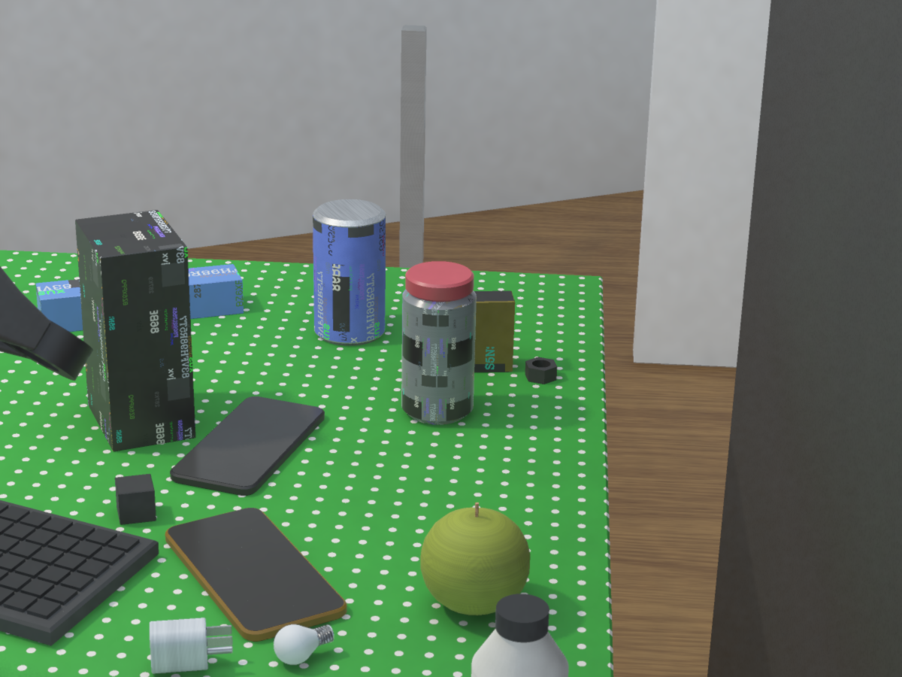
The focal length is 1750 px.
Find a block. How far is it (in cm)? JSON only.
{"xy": [135, 499], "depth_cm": 130.0}
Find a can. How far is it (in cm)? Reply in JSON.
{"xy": [349, 271], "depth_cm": 157.8}
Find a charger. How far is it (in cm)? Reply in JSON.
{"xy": [186, 644], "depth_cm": 112.1}
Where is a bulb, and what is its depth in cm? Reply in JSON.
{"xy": [300, 642], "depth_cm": 113.3}
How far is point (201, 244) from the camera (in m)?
4.282
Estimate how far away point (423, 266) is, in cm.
145.1
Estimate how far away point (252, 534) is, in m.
1.281
